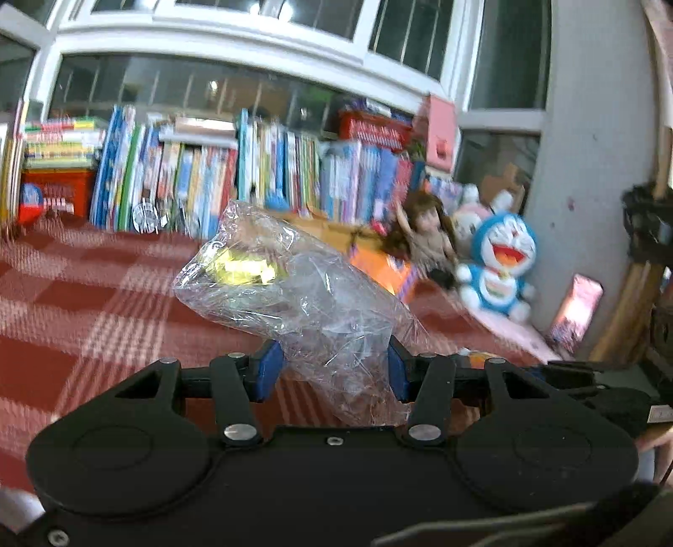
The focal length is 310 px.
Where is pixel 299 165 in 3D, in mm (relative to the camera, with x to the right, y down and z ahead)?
(-98, -274, 831)

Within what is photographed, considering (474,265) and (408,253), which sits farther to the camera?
(408,253)

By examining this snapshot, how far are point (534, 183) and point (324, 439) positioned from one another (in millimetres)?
891

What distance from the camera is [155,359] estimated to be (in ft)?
0.895

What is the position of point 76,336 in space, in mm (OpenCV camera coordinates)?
(-279, 77, 248)

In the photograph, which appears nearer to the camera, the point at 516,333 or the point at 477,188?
the point at 516,333

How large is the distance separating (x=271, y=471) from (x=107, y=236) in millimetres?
687

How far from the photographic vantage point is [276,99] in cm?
94.4

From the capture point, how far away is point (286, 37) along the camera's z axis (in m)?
0.756

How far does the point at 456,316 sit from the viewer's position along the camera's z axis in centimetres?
58.8

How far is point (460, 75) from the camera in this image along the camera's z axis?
3.208 feet

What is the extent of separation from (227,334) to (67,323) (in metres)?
0.203

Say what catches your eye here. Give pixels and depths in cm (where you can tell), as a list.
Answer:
- red checked cloth [84,295]: 32.2 cm
- crumpled clear plastic bag [295,286]
- grey pillar [589,168]: 54.3 cm

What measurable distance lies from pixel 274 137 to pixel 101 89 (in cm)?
68.2

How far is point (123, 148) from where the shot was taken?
23.04 inches

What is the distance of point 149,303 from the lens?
363mm

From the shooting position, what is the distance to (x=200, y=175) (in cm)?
71.7

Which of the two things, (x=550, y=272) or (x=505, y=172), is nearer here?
(x=550, y=272)
